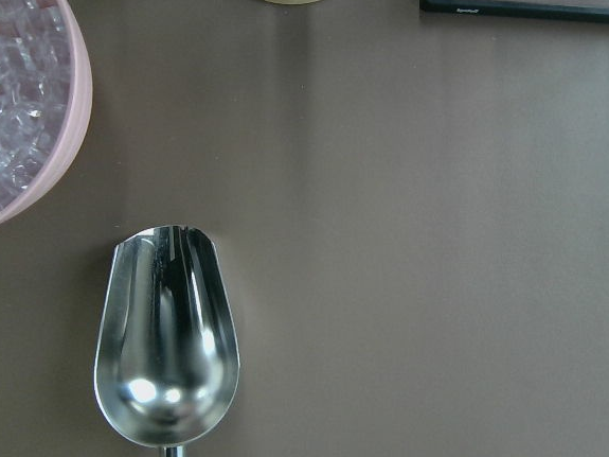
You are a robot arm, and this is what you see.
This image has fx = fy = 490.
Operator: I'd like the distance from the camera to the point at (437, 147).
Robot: around 0.370 m
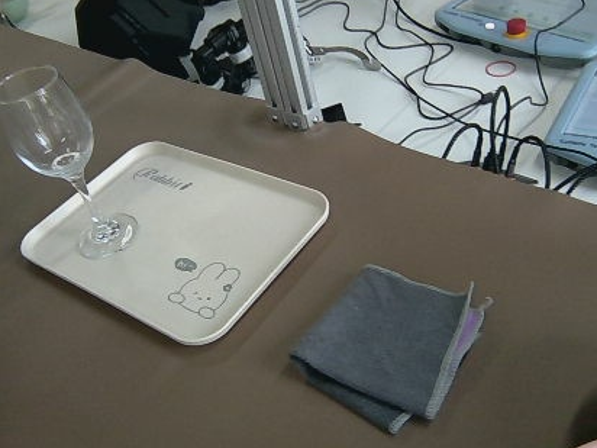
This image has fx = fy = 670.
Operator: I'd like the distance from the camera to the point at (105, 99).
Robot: around 0.989 m
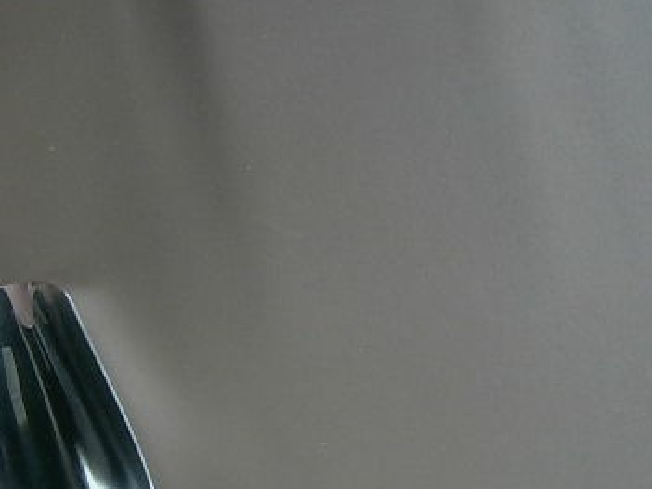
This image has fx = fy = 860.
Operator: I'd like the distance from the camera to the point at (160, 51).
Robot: around 0.354 m
